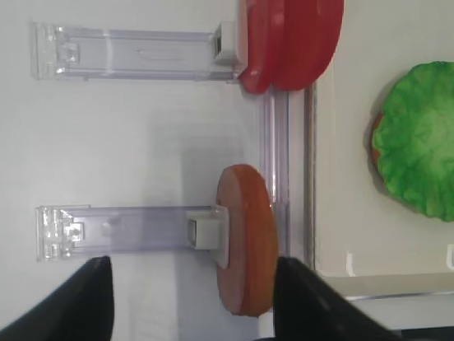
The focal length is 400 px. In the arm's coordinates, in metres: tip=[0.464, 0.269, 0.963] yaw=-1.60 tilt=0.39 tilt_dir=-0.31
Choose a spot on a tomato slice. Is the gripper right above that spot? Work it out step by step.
Tomato slice: at (314, 21)
Spot straight below the gripper: (163, 217)
Error right in the picture ≈ 0.085 m
Error up in the picture ≈ 0.121 m
Picture right, in the arm's axes = (cos(yaw), sin(yaw)) = (cos(-1.60), sin(-1.60)) = (-0.029, -1.000)
Picture up, in the arm's axes = (-sin(yaw), cos(yaw)) = (1.000, -0.029)
Move = error right · picture right + error up · picture up = 0.085 · (-0.029, -1.000) + 0.121 · (1.000, -0.029) = (0.119, -0.089) m
Goal = tip + move = (0.464, 0.269) + (0.119, -0.089) = (0.583, 0.180) m
Distance to move = √(0.119² + (-0.089)²) = 0.149 m
Lined up (within 0.02 m)? 0.149 ≥ 0.02, so no
